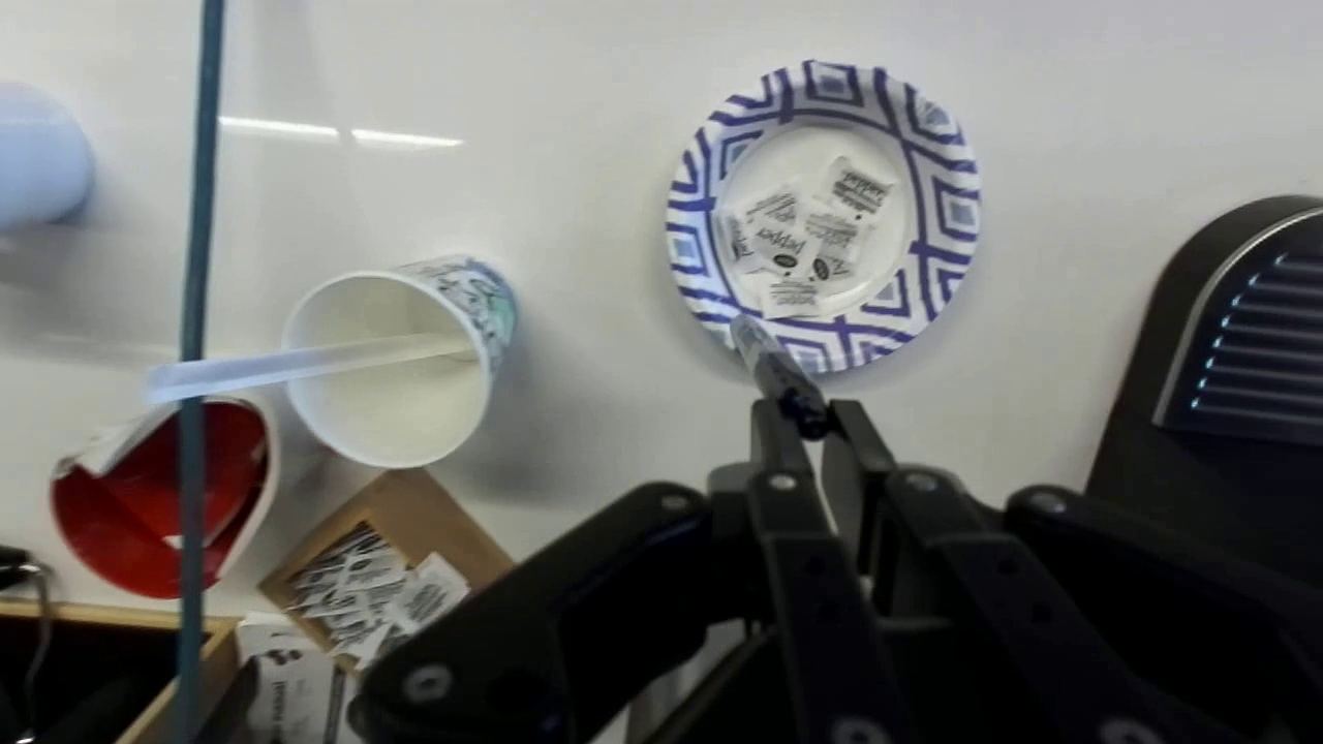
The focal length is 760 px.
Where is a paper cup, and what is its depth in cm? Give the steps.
Position in the image: (43, 146)
Edge pixels: (45, 94), (45, 221)
Size in the image = 221 - 94 = 127 px
True size ≈ 6.8 cm
Distance from the camera = focal length × true size / size in the image = 760 × 6.8 / 127 = 40.7 cm
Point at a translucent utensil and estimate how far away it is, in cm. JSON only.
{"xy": [181, 380], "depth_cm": 28.5}
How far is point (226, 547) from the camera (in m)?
0.379
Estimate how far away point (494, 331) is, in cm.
35.3
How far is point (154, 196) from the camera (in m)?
0.414
